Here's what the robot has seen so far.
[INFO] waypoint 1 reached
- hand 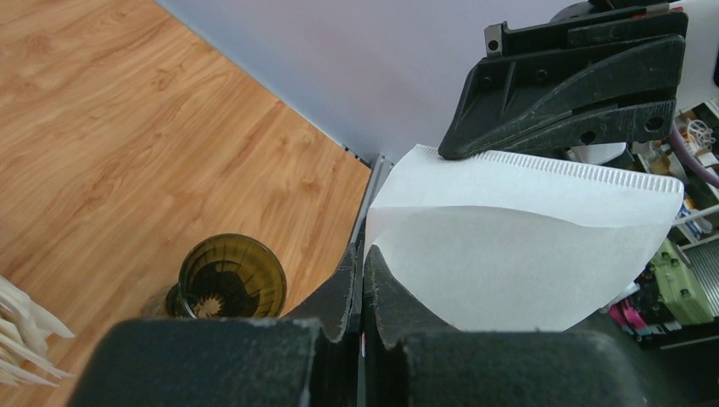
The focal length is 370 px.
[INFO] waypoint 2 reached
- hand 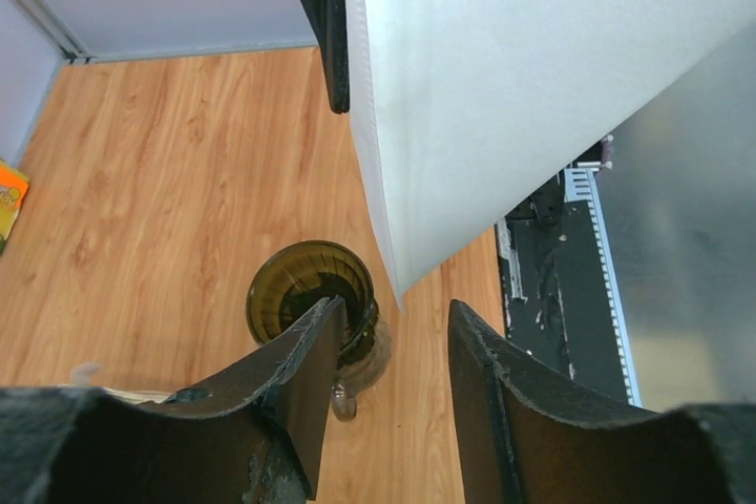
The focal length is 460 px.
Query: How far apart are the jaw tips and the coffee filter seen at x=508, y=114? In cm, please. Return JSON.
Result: {"value_cm": 7.6}
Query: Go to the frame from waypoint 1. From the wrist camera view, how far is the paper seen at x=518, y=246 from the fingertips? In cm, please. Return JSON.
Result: {"value_cm": 6.4}
